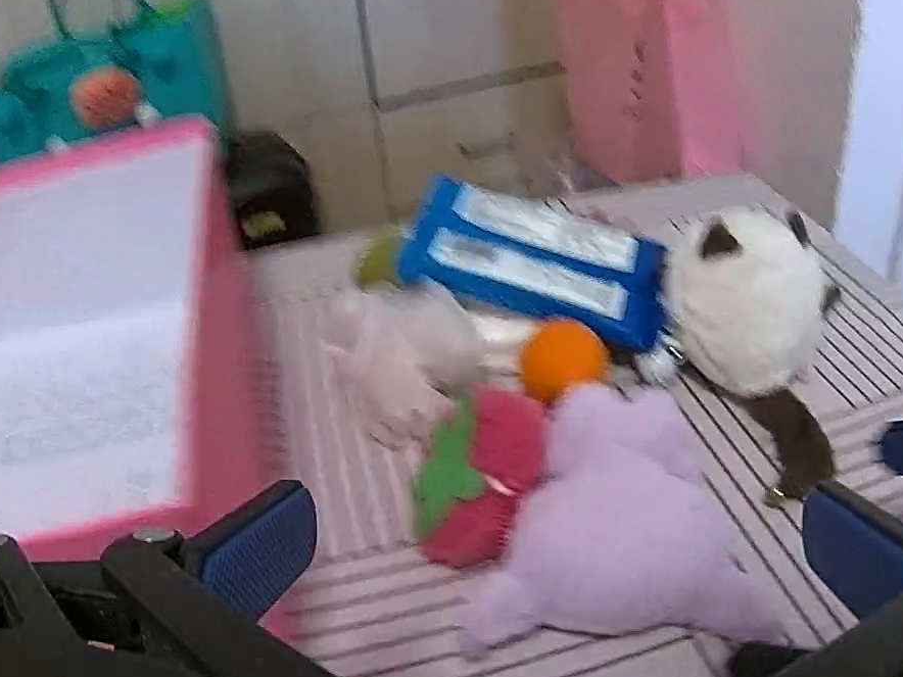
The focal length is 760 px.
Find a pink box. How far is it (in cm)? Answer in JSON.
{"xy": [33, 358], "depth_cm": 37.4}
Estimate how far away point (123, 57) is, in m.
0.752
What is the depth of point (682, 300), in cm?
34.0
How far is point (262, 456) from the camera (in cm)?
30.6
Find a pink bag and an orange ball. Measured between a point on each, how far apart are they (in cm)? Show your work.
Pink bag: pixel (652, 78), depth ≈ 83.5 cm
Orange ball: pixel (567, 354), depth ≈ 32.4 cm
Offset across the image ≈ 30.3 cm
Depth offset = 83.5 − 32.4 = 51.1 cm
Straight-line distance = √(offset across the image² + depth offset²) = √(30.3² + 51.1²) = 59.4 cm
